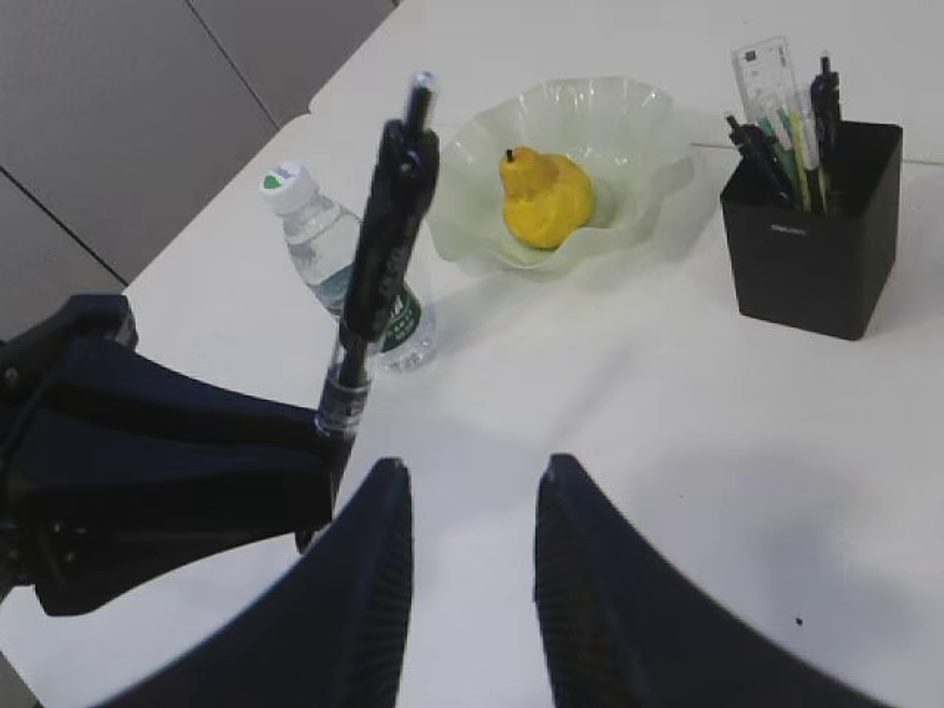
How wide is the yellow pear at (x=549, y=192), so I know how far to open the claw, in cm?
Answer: roughly 7.0 centimetres
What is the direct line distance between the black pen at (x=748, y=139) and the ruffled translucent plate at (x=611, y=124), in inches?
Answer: Roughly 8.5 inches in a straight line.
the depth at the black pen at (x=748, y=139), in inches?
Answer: Maybe 16.4 inches.
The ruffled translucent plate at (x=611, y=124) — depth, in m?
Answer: It's 0.620 metres away.
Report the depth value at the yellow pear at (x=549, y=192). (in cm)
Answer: 54.8 centimetres or so.
